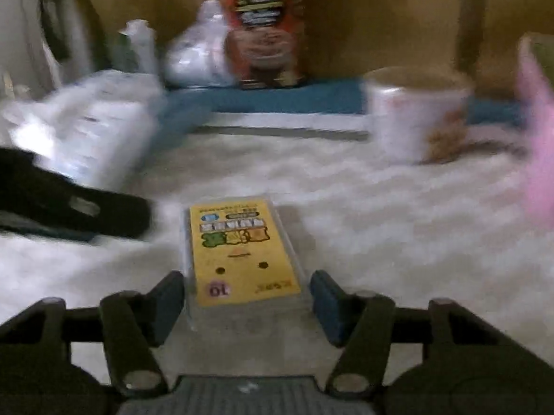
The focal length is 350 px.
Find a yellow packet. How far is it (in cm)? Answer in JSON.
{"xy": [243, 251], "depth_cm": 14.7}
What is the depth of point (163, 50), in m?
0.539
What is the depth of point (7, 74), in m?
0.637
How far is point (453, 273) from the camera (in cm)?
14.1
